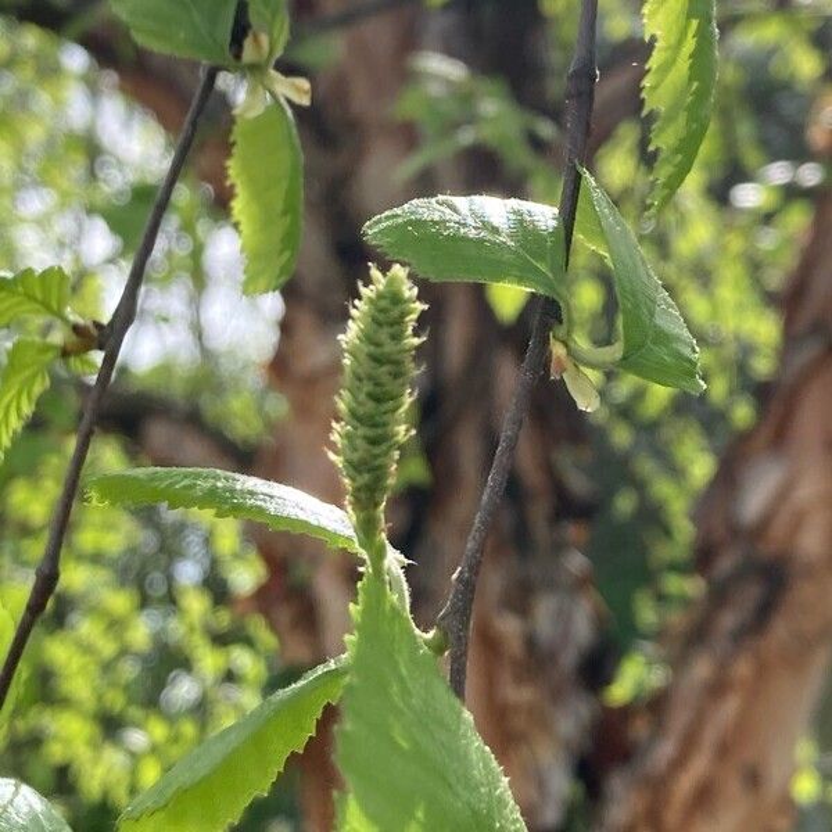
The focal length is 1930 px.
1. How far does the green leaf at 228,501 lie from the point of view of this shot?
0.176 metres
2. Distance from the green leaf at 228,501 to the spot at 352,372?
0.028 metres
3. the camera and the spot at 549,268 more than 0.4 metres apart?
No
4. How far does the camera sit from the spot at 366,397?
0.154 metres
